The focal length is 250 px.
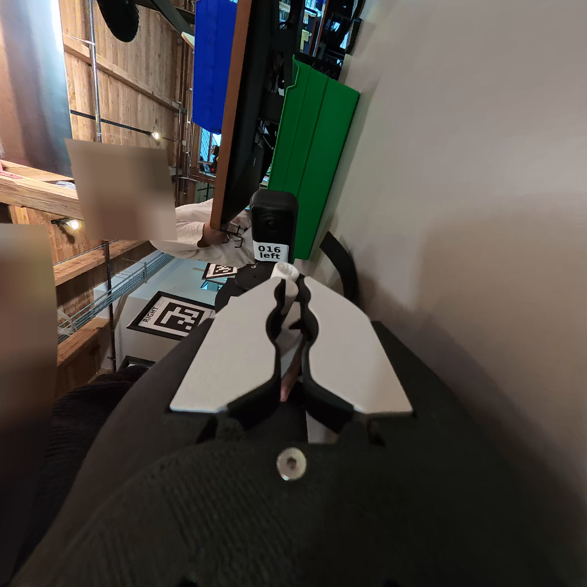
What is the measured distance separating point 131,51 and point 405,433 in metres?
5.651

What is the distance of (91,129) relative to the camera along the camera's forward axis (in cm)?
326.1

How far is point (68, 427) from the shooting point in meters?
0.307

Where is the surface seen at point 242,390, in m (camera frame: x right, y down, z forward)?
(-0.014, 0.027, 0.069)

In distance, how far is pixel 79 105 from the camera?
3.003m

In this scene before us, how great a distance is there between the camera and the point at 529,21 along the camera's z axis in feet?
0.326

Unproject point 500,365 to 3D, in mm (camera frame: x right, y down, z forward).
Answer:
(68, 23, 80)

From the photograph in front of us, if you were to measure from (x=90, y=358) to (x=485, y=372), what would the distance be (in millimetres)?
5448

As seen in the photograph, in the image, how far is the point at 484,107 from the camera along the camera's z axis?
0.369ft

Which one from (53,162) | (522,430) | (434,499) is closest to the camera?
(434,499)

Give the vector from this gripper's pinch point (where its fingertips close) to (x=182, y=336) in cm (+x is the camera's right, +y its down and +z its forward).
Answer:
(-42.0, 17.0, 79.0)

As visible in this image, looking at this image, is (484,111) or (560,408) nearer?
(560,408)

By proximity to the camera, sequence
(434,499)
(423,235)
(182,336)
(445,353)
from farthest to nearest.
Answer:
(182,336) → (423,235) → (445,353) → (434,499)

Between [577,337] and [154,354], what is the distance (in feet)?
16.786

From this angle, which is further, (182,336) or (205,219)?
(205,219)

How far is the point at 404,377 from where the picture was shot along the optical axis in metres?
0.074

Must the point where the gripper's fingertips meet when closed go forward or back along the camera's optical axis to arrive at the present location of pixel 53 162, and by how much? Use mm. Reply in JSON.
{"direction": "forward", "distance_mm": 1760}

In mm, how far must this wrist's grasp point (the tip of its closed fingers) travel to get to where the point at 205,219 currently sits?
1084

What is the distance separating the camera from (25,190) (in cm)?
177.6

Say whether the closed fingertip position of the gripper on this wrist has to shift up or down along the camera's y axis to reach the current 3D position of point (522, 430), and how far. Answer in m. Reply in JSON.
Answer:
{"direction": "down", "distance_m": 0.046}

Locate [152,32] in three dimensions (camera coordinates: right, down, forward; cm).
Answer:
(-230.0, -423.9, 400.6)

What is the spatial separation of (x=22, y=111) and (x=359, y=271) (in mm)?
2825

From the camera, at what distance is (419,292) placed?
12.8cm

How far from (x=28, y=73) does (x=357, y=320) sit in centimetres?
285.3

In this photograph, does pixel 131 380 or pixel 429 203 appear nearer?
pixel 429 203

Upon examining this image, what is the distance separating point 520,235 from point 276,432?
28.3cm

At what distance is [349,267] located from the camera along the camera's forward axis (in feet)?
0.753
